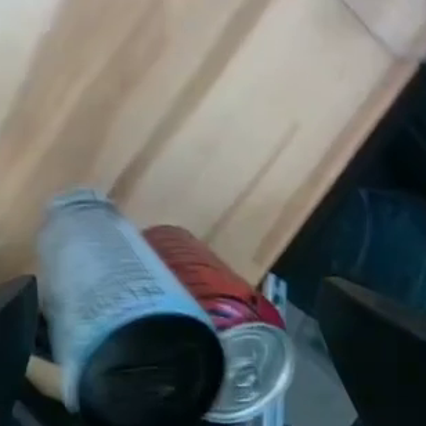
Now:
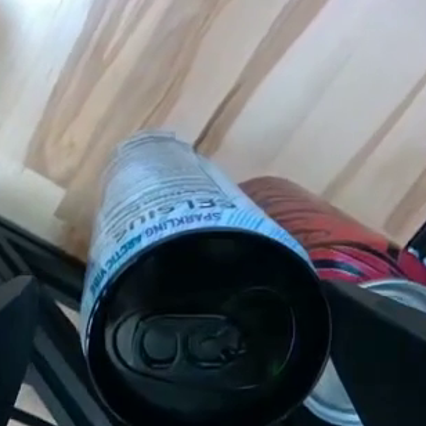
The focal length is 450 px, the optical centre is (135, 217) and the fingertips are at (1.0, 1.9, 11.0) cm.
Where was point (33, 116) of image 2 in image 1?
out of view
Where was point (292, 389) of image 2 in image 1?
[197, 410]
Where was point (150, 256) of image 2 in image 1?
[114, 334]
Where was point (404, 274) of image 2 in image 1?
[262, 319]
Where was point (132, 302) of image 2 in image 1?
[104, 363]
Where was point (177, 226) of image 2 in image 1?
[132, 312]
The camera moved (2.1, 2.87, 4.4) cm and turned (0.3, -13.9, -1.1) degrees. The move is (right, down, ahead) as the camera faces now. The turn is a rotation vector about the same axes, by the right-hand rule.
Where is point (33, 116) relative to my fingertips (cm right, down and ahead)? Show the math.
Same point in image 1: out of view, so can't triangulate
Depth ≈ 23.1 cm
Right of the camera = (x - centre x) · depth / focal length = (33 - 135) · 23.1 / 450 = -5.2 cm
Down from the camera = (y - centre y) · depth / focal length = (116 - 217) · 23.1 / 450 = -5.2 cm
Offset = (right, down, depth) - fingertips = (-5.2, -5.2, 23.1) - (1.0, 1.9, 11.0) = (-6.2, -7.1, 12.1) cm
If I closed now, would that point be between the fingertips? no
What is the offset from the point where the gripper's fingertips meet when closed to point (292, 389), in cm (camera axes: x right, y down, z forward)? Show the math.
Same point in image 1: (197, 410)
Lens distortion: small
Corrected for the turn = (197, 410) rotated by (-0.3, 13.9, 1.1) degrees = (311, 428)
Parallax in y = 428 - 389 = 39 px
Pixels from centre = 428 - 217 = 211 px
Depth = (focal length · move down - pixels from centre · move ahead) / parallax = (450 · 2.87 - 211 · 4.4) / 39 = (1291.5 - 928.4) / 39 = 363.1 / 39 = 9.3 cm
Right of the camera = (x - centre x) · depth / focal length = (292 - 135) · 9.3 / 450 = 3.2 cm
Down from the camera = (y - centre y) · depth / focal length = (389 - 217) · 9.3 / 450 = 3.6 cm
Offset = (right, down, depth) - fingertips = (3.2, 3.6, 9.3) - (1.0, 1.9, 11.0) = (2.2, 1.7, -1.7) cm
If I closed now, would that point be between the fingertips? maybe
